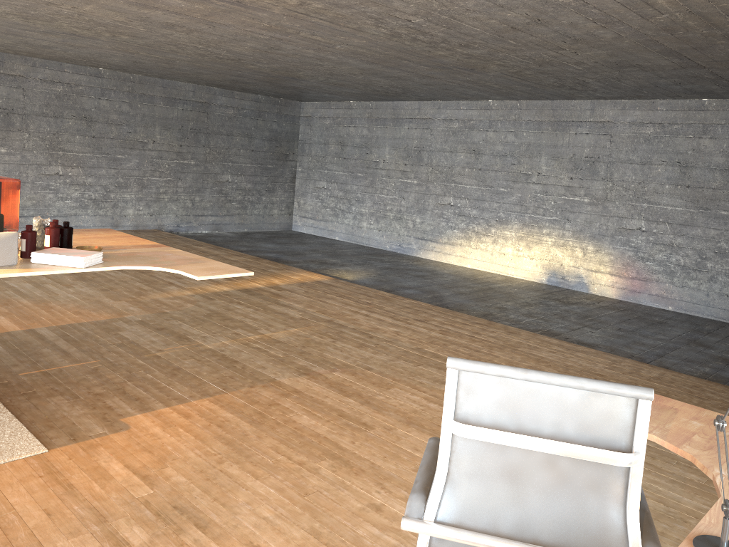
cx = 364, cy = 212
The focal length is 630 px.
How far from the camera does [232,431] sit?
324 centimetres

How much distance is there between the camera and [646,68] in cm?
582

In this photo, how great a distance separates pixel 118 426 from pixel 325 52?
4334 millimetres

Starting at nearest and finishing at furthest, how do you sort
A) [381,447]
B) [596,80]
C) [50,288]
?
[381,447], [50,288], [596,80]

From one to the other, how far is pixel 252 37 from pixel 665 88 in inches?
178

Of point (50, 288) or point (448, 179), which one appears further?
point (448, 179)

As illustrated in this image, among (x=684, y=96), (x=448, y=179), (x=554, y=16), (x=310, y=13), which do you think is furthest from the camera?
(x=448, y=179)

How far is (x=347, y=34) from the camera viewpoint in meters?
5.43

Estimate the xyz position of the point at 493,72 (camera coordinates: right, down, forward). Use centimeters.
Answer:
(140, -152, 682)

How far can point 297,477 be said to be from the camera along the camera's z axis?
2.83m

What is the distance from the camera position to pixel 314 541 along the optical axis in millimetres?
2370

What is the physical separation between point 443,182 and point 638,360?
5.18 meters

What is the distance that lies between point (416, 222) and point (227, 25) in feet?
18.9

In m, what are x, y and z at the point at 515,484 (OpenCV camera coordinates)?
(0.34, 0.62, 1.42)

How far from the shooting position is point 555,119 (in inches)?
348

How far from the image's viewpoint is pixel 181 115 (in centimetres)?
1074

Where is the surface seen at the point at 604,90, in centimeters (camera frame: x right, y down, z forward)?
(286, -145, 751)

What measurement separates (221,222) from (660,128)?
7442 millimetres

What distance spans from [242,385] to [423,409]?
1122 millimetres

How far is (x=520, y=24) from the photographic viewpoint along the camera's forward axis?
4.54 meters

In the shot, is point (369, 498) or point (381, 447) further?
point (381, 447)

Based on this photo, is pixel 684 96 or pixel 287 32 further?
pixel 684 96

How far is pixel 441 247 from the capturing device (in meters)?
10.2
